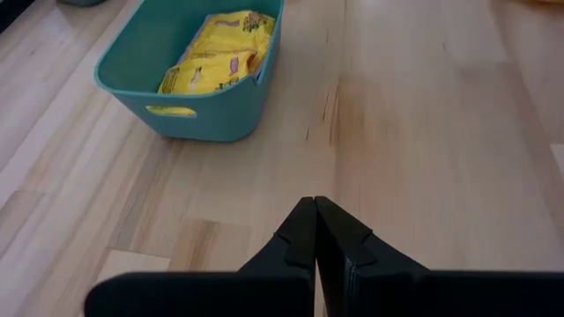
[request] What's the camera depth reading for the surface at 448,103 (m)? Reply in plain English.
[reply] I'd estimate 0.212 m.
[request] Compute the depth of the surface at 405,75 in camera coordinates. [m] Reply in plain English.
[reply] About 0.231 m.
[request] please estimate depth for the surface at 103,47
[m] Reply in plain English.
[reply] Its depth is about 0.291 m.
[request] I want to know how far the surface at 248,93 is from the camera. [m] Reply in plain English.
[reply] That's 0.179 m.
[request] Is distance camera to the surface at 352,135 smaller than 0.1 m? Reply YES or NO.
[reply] NO
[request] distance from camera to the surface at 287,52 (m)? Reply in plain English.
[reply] 0.259 m, roughly.
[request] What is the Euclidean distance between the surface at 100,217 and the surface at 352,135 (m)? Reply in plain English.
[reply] roughly 0.183 m
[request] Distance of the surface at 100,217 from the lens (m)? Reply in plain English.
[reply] Close to 0.191 m.
